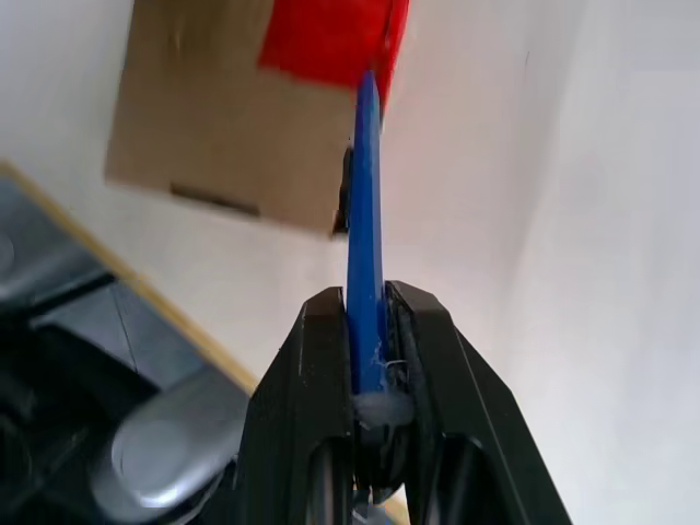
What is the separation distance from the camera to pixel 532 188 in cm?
20.4

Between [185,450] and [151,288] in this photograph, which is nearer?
[151,288]

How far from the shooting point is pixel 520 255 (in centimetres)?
20.8

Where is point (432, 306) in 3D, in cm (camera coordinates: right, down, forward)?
(1.6, 0.8, 7.7)

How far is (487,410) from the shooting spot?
0.060 meters

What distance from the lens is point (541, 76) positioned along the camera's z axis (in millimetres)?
198

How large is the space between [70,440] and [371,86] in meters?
0.389

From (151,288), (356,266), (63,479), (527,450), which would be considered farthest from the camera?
(63,479)

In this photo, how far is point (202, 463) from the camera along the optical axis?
36.1cm

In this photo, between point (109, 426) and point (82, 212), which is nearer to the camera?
point (82, 212)

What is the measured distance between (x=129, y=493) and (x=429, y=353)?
375 millimetres

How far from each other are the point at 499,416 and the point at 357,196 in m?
0.056

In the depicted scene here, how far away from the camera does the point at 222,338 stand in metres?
0.223

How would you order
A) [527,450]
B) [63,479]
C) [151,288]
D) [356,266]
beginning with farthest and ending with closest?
[63,479], [151,288], [356,266], [527,450]

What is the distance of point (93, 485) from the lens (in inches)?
13.60

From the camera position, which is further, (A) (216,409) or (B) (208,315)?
(A) (216,409)

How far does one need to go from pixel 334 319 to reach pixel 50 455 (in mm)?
389

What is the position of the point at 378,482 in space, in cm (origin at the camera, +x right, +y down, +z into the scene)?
(0.5, 3.4, 6.5)

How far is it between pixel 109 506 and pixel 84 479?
3.0 centimetres

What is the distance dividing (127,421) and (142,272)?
20.6cm

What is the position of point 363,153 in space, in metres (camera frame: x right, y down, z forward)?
(0.005, -0.026, 0.106)

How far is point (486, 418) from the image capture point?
5.9cm

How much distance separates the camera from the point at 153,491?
1.125 feet
